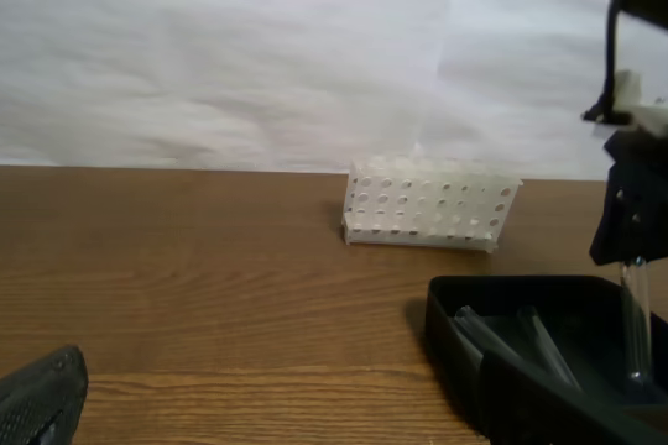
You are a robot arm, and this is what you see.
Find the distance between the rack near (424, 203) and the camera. about 46.0 cm
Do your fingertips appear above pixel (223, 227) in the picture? no
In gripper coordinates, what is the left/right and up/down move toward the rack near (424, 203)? right: 14.5 cm and down: 11.1 cm
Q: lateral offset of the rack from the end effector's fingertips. right: 14.5 cm
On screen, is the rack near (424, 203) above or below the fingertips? above
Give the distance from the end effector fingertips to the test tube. about 35.5 cm
